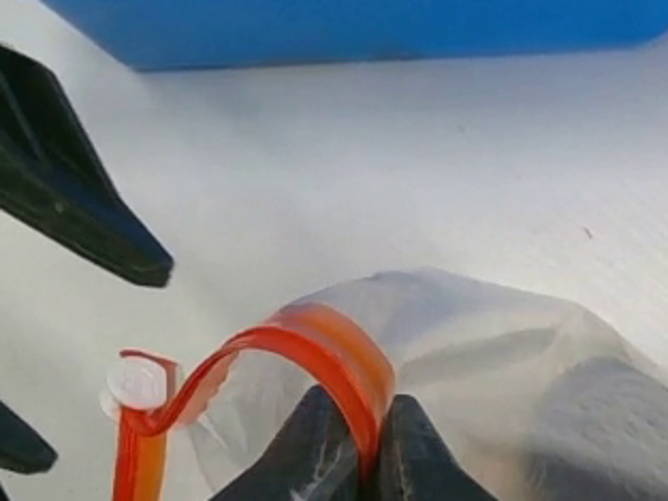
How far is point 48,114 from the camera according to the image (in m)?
0.263

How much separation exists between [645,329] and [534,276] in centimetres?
5.6

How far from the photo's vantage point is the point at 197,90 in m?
0.550

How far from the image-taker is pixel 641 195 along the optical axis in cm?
42.4

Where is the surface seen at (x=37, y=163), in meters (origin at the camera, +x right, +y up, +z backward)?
(-0.075, 0.022, -0.238)

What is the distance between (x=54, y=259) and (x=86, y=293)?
0.035 meters

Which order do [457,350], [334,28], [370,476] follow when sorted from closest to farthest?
[370,476] < [457,350] < [334,28]

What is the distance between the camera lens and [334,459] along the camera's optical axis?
4.50 inches

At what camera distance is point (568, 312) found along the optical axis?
40.5cm

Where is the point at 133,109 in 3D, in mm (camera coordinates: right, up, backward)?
(-119, 84, -562)

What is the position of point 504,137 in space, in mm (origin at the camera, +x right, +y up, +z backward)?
(87, 57, -464)

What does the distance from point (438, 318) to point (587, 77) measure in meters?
0.153

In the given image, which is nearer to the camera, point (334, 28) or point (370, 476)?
point (370, 476)

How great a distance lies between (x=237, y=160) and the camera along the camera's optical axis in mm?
516

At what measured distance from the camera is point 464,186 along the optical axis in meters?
0.459

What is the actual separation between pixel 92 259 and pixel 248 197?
0.272 metres

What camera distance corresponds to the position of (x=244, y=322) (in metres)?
0.468

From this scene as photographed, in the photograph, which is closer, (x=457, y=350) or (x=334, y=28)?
(x=457, y=350)

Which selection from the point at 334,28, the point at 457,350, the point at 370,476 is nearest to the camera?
the point at 370,476

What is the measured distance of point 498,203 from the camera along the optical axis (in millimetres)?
448

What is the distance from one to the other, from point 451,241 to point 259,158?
4.94 inches

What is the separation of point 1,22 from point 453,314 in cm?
40.7

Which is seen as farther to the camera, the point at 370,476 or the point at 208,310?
the point at 208,310
